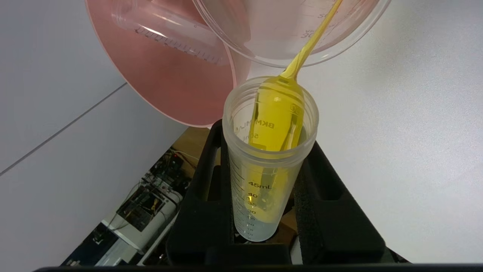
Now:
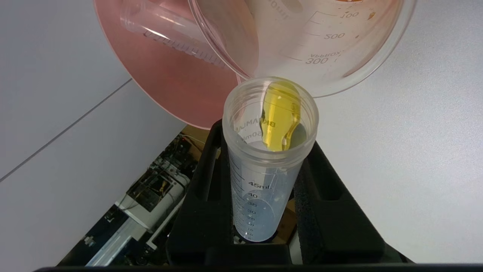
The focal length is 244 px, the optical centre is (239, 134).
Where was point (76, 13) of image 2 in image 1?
[66, 14]
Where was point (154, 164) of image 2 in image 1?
[145, 181]
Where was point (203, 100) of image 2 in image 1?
[196, 99]
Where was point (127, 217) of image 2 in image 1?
[117, 238]
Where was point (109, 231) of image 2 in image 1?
[97, 254]
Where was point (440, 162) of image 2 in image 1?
[437, 152]
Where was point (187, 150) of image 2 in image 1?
[179, 167]
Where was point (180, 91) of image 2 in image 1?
[172, 91]
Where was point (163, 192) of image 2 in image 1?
[154, 211]
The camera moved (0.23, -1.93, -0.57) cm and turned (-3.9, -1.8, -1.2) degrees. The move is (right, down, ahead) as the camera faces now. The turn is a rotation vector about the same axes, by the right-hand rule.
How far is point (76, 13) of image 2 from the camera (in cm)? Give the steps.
Match in image 1: (66, 14)
Lens distortion: small
With the camera's turn undone = (66, 14) rotated by (3.9, 1.8, 1.2) degrees = (74, -8)
Shift in y = -8 − 13 = -21 px
Pixels from centre = -8 − 134 = -142 px
Depth = (focal length × move down − pixels from centre × move ahead) / shift = (244 × (-1.93) − (-142) × (-0.57)) / (-21) = (-470.92 − 80.94) / (-21) = -551.86 / (-21) = 26.3 cm
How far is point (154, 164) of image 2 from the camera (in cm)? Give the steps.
Match in image 1: (145, 181)
Lens distortion: small
With the camera's turn undone = (145, 181) rotated by (3.9, 1.8, 1.2) degrees = (154, 162)
Shift in y = 162 − 164 = -2 px, too small to triangulate
Depth ≈ 262.0 cm
